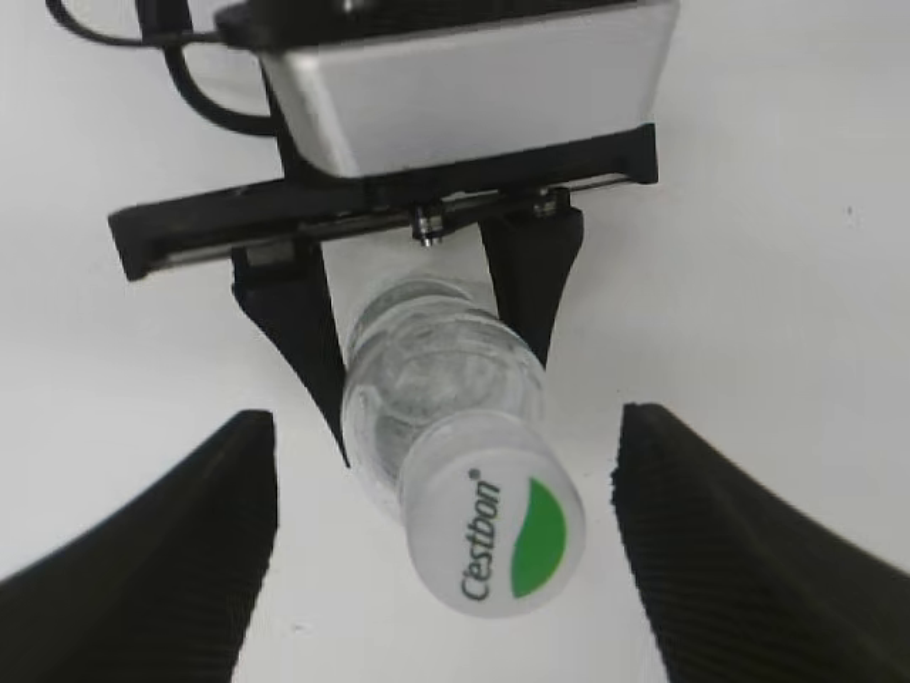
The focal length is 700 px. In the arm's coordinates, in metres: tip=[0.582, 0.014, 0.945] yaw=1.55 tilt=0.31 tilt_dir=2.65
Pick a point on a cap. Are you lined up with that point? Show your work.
Cap: pixel (501, 531)
Going straight down, the gripper lands at: (451, 461)
Offset right in the image ≈ 0.008 m
Offset up in the image ≈ -0.012 m
Image right, in the arm's axes = (cos(yaw), sin(yaw)) = (cos(1.55), sin(1.55)) = (0.021, 1.000)
Image up, in the arm's axes = (-sin(yaw), cos(yaw)) = (-1.000, 0.021)
Move = offset right · image right + offset up · image up = 0.008 · (0.021, 1.000) + (-0.012) · (-1.000, 0.021) = (0.012, 0.008) m
Target = tip + move = (0.582, 0.014) + (0.012, 0.008) = (0.594, 0.022) m
Distance to move = √(0.012² + 0.008²) = 0.014 m
Lined up (within 0.02 m)? 0.014 < 0.02, so yes
